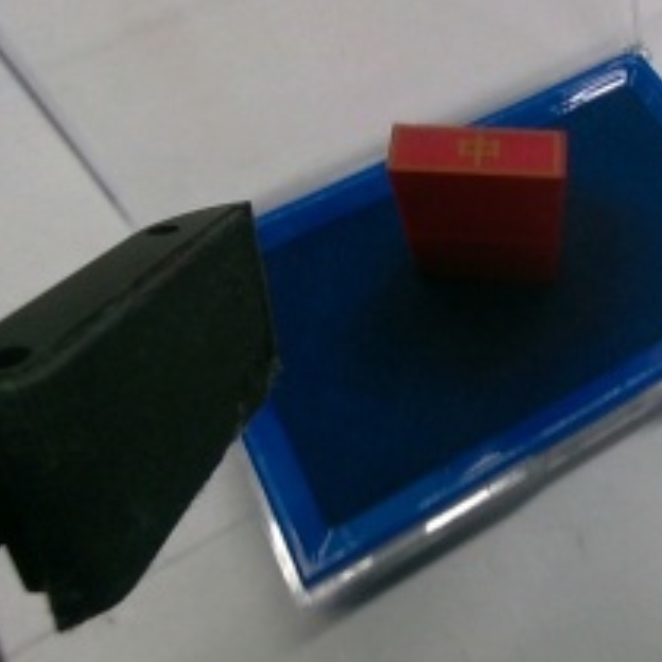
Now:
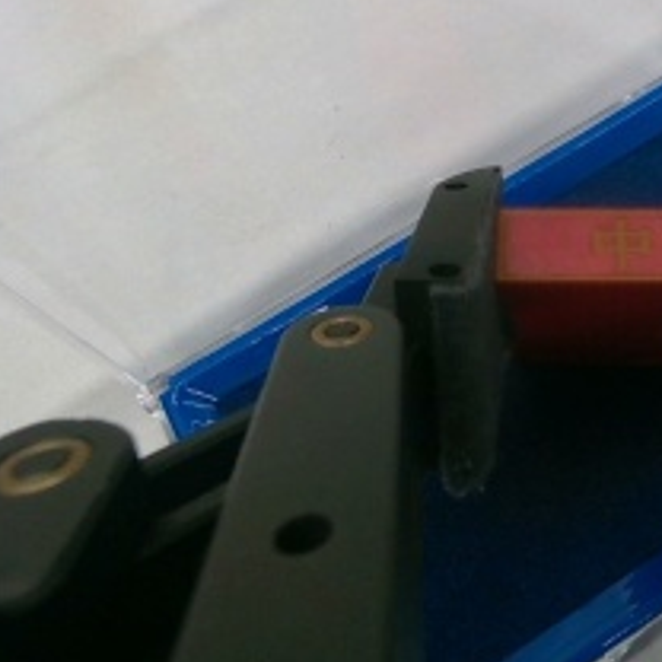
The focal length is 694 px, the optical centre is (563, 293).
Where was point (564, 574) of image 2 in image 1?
[492, 406]
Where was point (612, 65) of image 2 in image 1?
[554, 62]
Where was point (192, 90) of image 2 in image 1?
[205, 50]
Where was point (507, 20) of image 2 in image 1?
[473, 22]
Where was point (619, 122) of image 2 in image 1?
[555, 92]
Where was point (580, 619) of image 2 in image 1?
[503, 437]
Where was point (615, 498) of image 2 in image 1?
[535, 354]
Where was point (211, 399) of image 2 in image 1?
hidden
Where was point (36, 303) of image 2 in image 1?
[52, 203]
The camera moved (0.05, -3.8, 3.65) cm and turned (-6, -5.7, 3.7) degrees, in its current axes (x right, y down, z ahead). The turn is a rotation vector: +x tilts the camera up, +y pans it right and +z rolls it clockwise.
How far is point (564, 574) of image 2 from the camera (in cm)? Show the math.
Same point in image 1: (492, 406)
Lens distortion: small
Corrected for the turn = (492, 406) rotated by (6, 5.7, -3.7) degrees = (567, 334)
Parallax in y = 334 - 574 = -240 px
Pixels from centre = 334 - 293 = 41 px
Depth = (focal length * move down - pixels from centre * move ahead) / parallax = (694 * (-3.8) - 41 * 3.65) / (-240) = (-2637.2 - 149.65) / (-240) = -2786.85 / (-240) = 11.6 cm
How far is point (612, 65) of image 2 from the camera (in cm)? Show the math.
Same point in image 1: (554, 62)
Lens distortion: small
Corrected for the turn = (554, 62) rotated by (6, 5.7, -3.7) degrees = (606, -24)
Parallax in y = -24 - 65 = -89 px
Pixels from centre = -24 - 293 = -317 px
Depth = (focal length * move down - pixels from centre * move ahead) / parallax = (694 * (-3.8) - (-317) * 3.65) / (-89) = (-2637.2 - (-1157.05)) / (-89) = -1480.15 / (-89) = 16.6 cm
